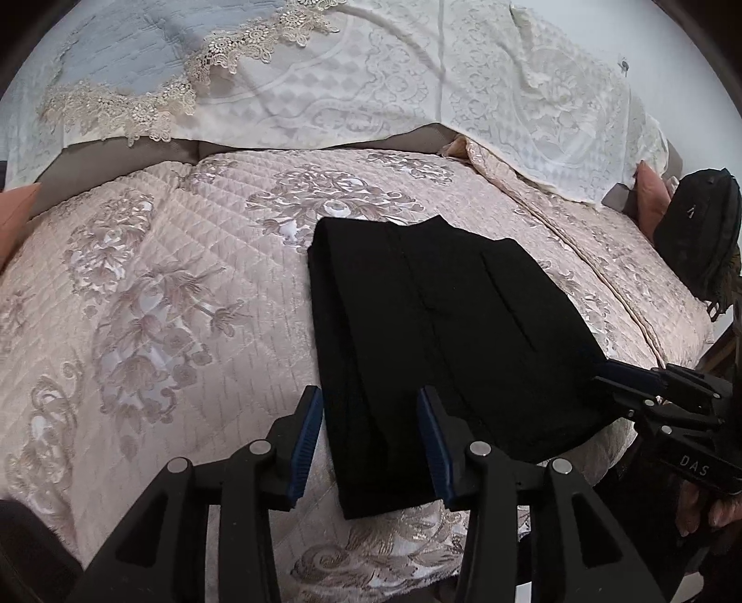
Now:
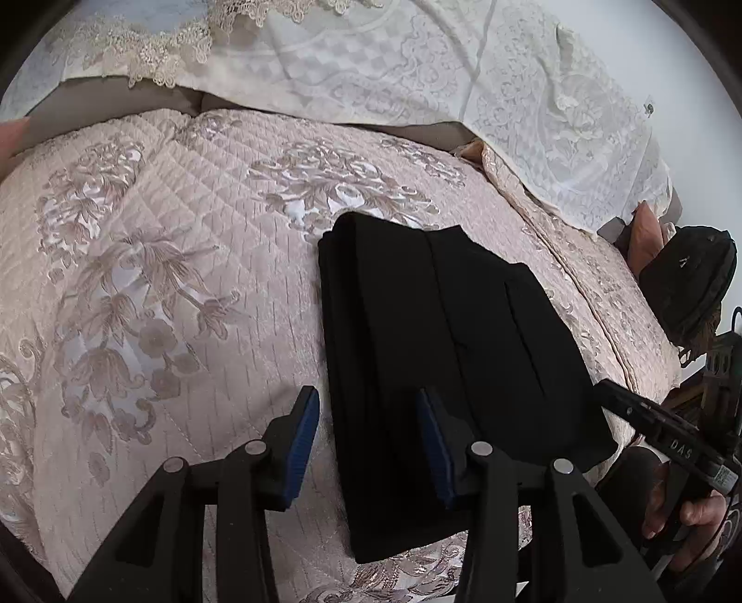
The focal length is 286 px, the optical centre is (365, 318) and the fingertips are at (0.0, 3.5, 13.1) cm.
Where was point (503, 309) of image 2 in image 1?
[481, 279]
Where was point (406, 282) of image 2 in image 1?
[379, 268]
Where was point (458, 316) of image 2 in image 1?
[432, 289]
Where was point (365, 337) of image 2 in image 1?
[344, 317]
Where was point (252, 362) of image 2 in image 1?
[254, 351]
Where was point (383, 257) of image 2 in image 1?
[357, 251]
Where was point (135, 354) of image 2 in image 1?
[160, 356]
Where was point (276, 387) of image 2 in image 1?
[275, 368]
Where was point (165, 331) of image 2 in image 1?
[184, 336]
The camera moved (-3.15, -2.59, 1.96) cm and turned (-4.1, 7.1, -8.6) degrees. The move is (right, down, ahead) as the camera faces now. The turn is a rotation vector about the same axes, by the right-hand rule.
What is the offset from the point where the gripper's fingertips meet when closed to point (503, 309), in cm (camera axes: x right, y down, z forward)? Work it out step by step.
Same point in image 1: (481, 279)
Lens distortion: small
Corrected for the turn = (481, 279) rotated by (4.1, -7.1, 8.6) degrees = (448, 275)
Disparity in x = 448 - 503 = -55 px
Pixels from centre = 448 - 365 = 83 px
Depth = (focal length × move right - pixels from centre × move ahead) / disparity = (286 × (-3.15) - 83 × 1.96) / (-55) = (-900.9 - 162.68) / (-55) = -1063.58 / (-55) = 19.3 cm
Right of the camera ≈ 10.1 cm
Down from the camera ≈ -0.7 cm
From the fingertips = (right, down, depth) - fingertips = (10.1, -0.7, 19.3) - (0.0, 3.5, 13.1) = (10.1, -4.2, 6.2) cm
Is that point where the fingertips would close? no
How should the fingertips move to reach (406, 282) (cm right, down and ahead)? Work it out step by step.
Same point in image 1: (379, 268)
Lens distortion: small
Corrected for the turn = (379, 268) rotated by (4.1, -7.1, 8.6) degrees = (353, 247)
Disparity in x = 353 - 406 = -53 px
Pixels from centre = 353 - 365 = -12 px
Depth = (focal length × move right - pixels from centre × move ahead) / disparity = (286 × (-3.15) - (-12) × 1.96) / (-53) = (-900.9 - (-23.52)) / (-53) = -877.38 / (-53) = 16.6 cm
Right of the camera = (x - centre x) × depth / focal length = (406 - 365) × 16.6 / 286 = 2.4 cm
Down from the camera = (y - centre y) × depth / focal length = (282 - 318) × 16.6 / 286 = -2.1 cm
From the fingertips = (right, down, depth) - fingertips = (2.4, -2.1, 16.6) - (0.0, 3.5, 13.1) = (2.4, -5.6, 3.5) cm
Is that point where the fingertips would close? no
